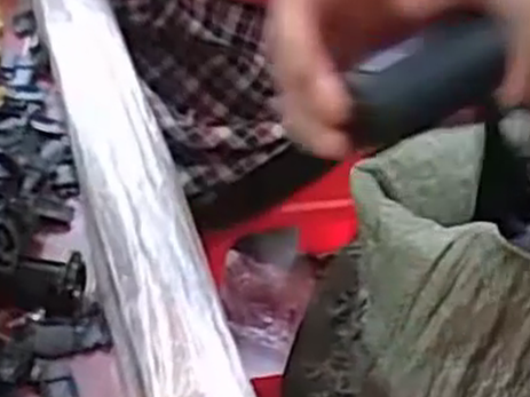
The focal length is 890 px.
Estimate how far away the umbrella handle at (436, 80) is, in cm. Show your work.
Opposite edges: (348, 120), (507, 43)
Physical span ~ 6.2 cm
Span in pixels = sqrt((507 - 348)**2 + (120 - 43)**2) = 177 px
Distance from the camera = focal length * physical span / span in pixels = 890 * 6.2 / 177 = 31.2 cm
